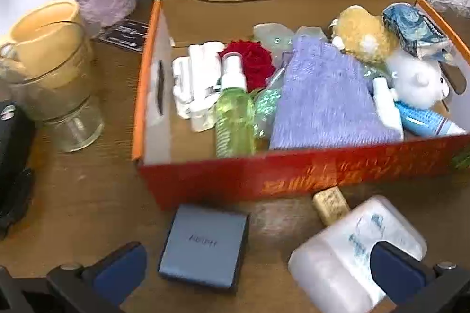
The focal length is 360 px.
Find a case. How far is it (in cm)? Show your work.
Position in the image: (204, 248)
Opposite edges: (166, 238), (243, 254)
Size in the image = sqrt((243 - 166)^2 + (254 - 238)^2) = 79 px
True size: about 5.4 cm
Depth = focal length * true size / size in the image = 360 * 5.4 / 79 = 24.6 cm
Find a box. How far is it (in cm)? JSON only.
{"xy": [324, 171], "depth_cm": 26.4}
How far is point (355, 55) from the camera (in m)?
0.340
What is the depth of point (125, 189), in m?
0.294
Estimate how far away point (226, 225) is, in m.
0.245
